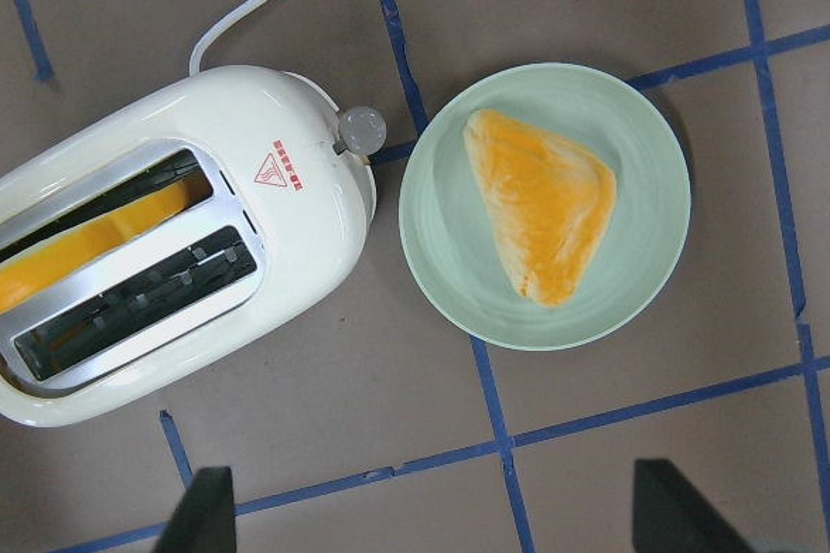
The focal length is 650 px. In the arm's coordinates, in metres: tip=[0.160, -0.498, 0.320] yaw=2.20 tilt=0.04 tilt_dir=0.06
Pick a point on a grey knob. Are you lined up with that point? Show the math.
Grey knob: at (364, 126)
Where the gripper would land: (409, 267)
Offset right in the image ≈ -0.023 m
Offset up in the image ≈ 0.092 m
Image right, in the arm's axes = (cos(yaw), sin(yaw)) = (cos(2.20), sin(2.20)) = (-0.589, 0.808)
Image up, in the arm's axes = (-sin(yaw), cos(yaw)) = (-0.808, -0.589)
Move = offset right * image right + offset up * image up = -0.023 * (-0.589, 0.808) + 0.092 * (-0.808, -0.589) = (-0.061, -0.073) m
New position = tip + move = (0.160, -0.498) + (-0.061, -0.073) = (0.099, -0.571) m
Distance to move = sqrt((-0.061)^2 + (-0.073)^2) = 0.095 m
Lined up (within 0.02 m)? 0.095 >= 0.02, so no
